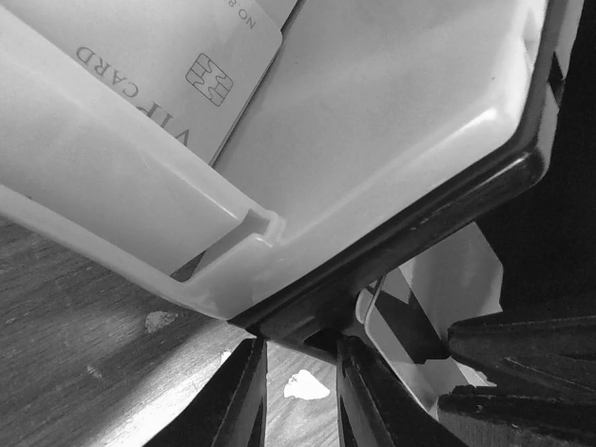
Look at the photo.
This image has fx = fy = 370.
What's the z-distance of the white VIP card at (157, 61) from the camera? 8.5 cm
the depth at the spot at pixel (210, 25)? 9.2 cm
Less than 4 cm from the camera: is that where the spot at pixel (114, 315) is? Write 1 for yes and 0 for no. 0
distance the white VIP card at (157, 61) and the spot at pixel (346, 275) 6.4 cm
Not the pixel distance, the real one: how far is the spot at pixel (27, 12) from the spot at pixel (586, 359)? 14.5 cm
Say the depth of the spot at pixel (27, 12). 7.0 cm
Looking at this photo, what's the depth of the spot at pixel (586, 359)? 9.1 cm
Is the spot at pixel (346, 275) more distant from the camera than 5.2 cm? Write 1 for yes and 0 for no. 1
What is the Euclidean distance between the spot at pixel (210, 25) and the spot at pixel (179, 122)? 2.6 cm
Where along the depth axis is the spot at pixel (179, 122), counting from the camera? 9.0 cm
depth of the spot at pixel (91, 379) 8.9 cm
